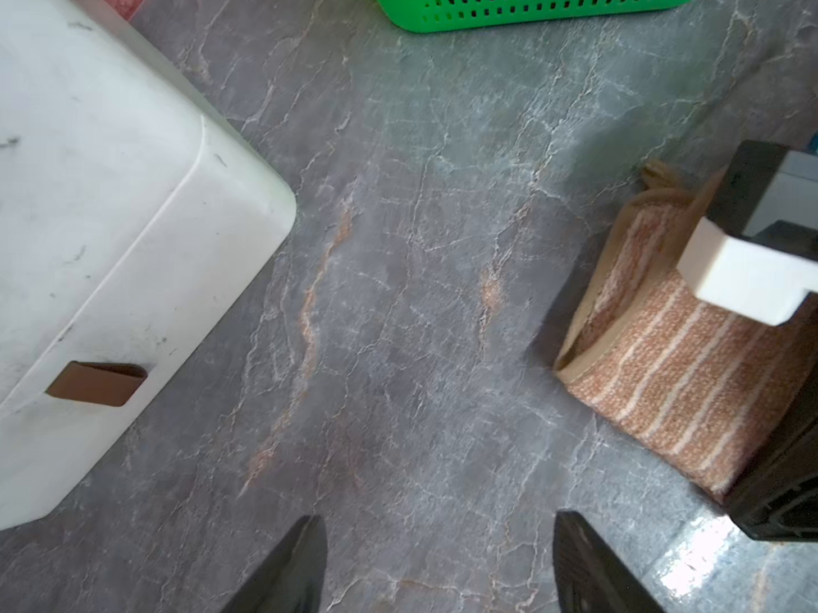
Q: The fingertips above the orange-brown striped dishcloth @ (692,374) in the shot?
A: No.
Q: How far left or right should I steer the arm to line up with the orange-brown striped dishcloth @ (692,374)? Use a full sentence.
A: The left-right offset of the orange-brown striped dishcloth @ (692,374) with respect to the end effector is 117 mm right.
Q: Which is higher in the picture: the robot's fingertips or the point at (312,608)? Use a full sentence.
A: In the picture, the robot's fingertips appear higher than the point at (312,608).
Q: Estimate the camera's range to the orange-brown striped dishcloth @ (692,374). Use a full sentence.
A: The distance between the lens and the orange-brown striped dishcloth @ (692,374) is 174 mm.
